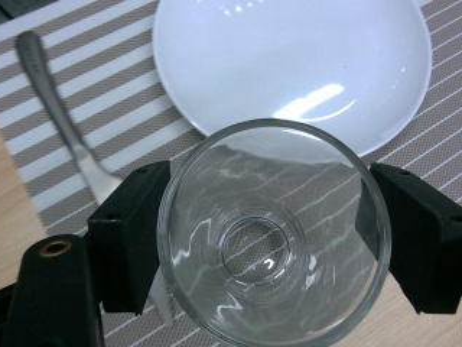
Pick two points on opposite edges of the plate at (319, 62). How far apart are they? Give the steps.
Real size ≈ 18.7 cm
Edges: (160, 78), (429, 78)
Apparent size = 429 - 160 = 269 px
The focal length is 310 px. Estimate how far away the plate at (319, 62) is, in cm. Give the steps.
Depth = focal length * real size / apparent size = 310 * 18.7 / 269 = 21.6 cm
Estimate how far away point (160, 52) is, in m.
0.218
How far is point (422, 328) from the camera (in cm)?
19.1
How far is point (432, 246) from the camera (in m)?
0.073
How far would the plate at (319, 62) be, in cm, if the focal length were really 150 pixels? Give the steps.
Depth = focal length * real size / apparent size = 150 * 18.7 / 269 = 10.4 cm
